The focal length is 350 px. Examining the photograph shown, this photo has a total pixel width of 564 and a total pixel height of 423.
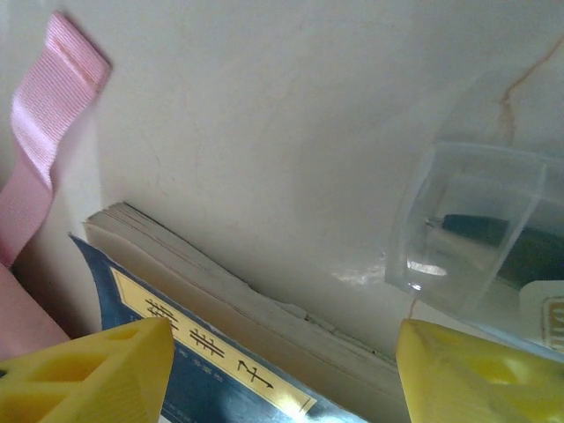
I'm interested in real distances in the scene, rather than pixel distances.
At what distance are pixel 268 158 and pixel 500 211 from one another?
0.06m

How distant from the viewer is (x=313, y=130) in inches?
3.77

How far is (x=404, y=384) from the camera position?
0.09 meters

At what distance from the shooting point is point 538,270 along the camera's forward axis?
3.36 inches

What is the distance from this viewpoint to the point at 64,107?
13.1 centimetres

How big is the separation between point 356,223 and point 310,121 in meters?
0.03

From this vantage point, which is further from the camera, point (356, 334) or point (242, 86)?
point (356, 334)

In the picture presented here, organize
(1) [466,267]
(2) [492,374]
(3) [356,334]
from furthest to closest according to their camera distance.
1. (3) [356,334]
2. (1) [466,267]
3. (2) [492,374]

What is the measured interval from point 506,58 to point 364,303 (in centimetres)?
7.8

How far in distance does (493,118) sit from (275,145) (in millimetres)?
56

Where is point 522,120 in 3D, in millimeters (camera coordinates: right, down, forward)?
(53, -20, 74)

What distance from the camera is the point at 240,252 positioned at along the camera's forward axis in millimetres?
128

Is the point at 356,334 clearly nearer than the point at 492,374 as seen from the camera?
No

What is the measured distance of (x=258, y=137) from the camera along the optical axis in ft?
0.34

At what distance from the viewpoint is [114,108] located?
0.12 meters

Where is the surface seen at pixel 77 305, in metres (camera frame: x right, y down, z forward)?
(-0.119, 0.056, 0.203)

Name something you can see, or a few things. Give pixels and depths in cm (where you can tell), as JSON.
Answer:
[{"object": "clear plastic case", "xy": [477, 228]}, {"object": "pink strap", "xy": [52, 96], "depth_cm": 13.0}]

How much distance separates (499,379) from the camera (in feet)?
0.24
